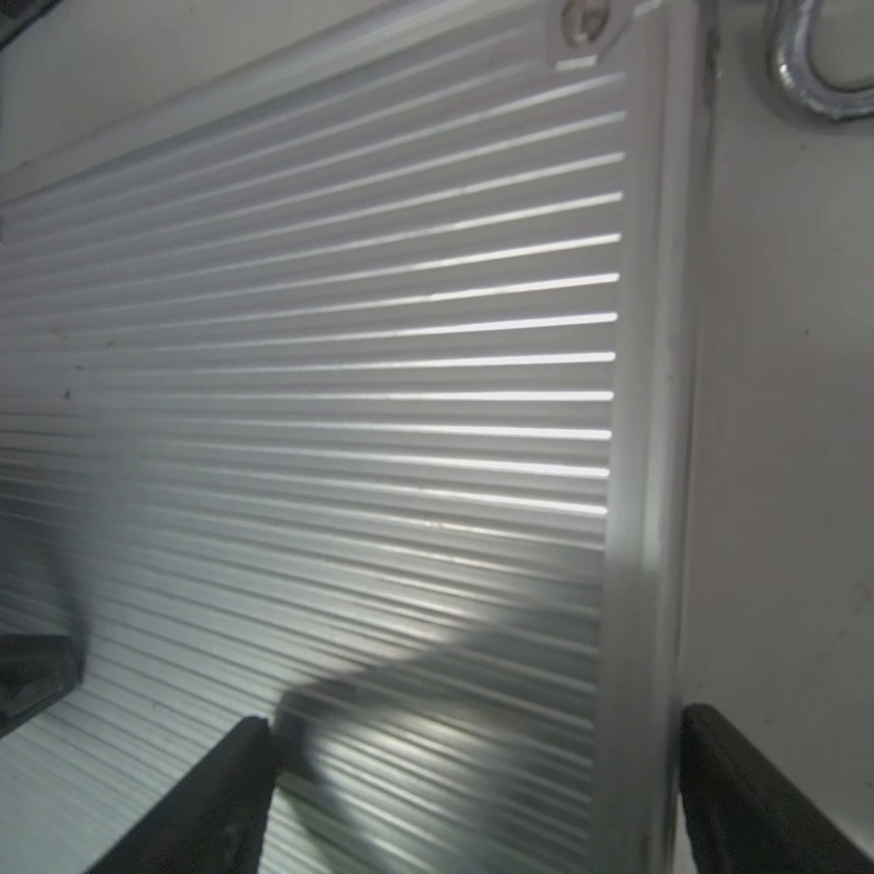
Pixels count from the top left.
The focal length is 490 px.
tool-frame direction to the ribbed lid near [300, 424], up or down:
up
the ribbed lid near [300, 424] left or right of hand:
left
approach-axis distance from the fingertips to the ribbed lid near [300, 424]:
26 millimeters
